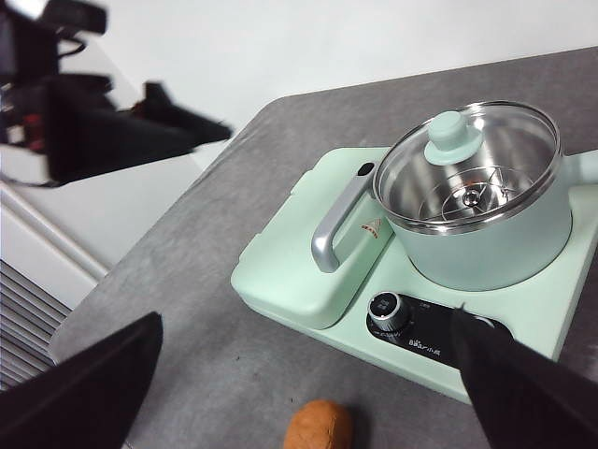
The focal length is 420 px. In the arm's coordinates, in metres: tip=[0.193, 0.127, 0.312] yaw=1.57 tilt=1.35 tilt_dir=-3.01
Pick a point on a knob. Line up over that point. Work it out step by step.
Knob: at (389, 312)
Spot straight below the gripper: below the picture
Error right in the picture ≈ -0.033 m
Error up in the picture ≈ 0.185 m
Picture right, in the arm's axes = (cos(yaw), sin(yaw)) = (cos(1.57), sin(1.57)) = (0.001, 1.000)
Picture up, in the arm's axes = (-sin(yaw), cos(yaw)) = (-1.000, 0.001)
Move = error right × picture right + error up × picture up = -0.033 × (0.001, 1.000) + 0.185 × (-1.000, 0.001) = (-0.185, -0.033) m
New position = tip + move = (0.193, 0.127) + (-0.185, -0.033) = (0.008, 0.094) m
Distance to move = √((-0.185)² + (-0.033)²) = 0.188 m
Lined up already (within 0.02 m)? 0.188 ≥ 0.02, so no
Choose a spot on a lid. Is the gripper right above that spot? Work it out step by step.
Lid: at (468, 168)
Spot straight below the gripper: below the picture
Error right in the picture ≈ 0.080 m
Error up in the picture ≈ 0.231 m
Picture right, in the arm's axes = (cos(yaw), sin(yaw)) = (cos(1.57), sin(1.57)) = (0.001, 1.000)
Picture up, in the arm's axes = (-sin(yaw), cos(yaw)) = (-1.000, 0.001)
Move = error right × picture right + error up × picture up = 0.080 × (0.001, 1.000) + 0.231 × (-1.000, 0.001) = (-0.231, 0.080) m
New position = tip + move = (0.193, 0.127) + (-0.231, 0.080) = (-0.038, 0.207) m
Distance to move = √((-0.231)² + 0.080²) = 0.244 m
Lined up (within 0.02 m)? 0.244 ≥ 0.02, so no
